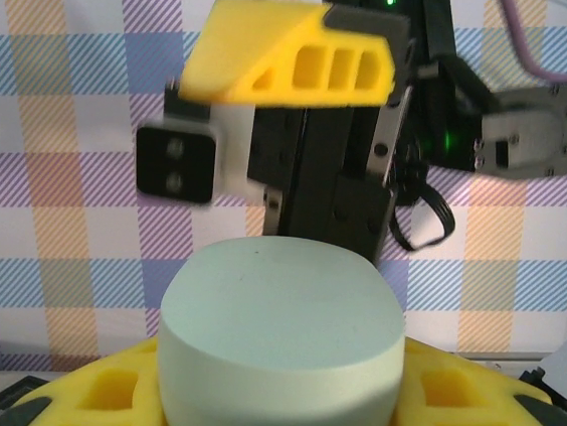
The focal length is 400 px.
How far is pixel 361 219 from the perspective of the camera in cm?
16.3

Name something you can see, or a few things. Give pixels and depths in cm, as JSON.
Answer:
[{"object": "case", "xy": [282, 330], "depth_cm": 5.8}]

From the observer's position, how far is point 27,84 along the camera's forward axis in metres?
0.595

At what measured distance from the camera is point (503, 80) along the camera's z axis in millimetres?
587

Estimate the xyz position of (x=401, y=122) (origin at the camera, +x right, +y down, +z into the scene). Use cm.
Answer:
(4.6, -3.6, 15.5)

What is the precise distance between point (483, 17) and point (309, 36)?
60.5cm

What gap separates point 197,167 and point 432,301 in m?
0.572

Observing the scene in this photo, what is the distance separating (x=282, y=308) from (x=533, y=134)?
21.4cm

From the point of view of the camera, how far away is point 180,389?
0.057m

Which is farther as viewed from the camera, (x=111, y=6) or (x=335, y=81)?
(x=111, y=6)

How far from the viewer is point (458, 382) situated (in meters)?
0.068

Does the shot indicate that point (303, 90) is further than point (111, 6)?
No

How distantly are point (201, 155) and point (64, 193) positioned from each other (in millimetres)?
540

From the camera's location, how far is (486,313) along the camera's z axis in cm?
66.0

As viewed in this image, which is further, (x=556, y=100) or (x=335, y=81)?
(x=556, y=100)

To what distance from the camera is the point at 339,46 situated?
10.2 cm

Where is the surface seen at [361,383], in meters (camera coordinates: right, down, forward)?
(0.011, 0.023, 0.055)

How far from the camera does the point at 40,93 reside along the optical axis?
0.597 metres
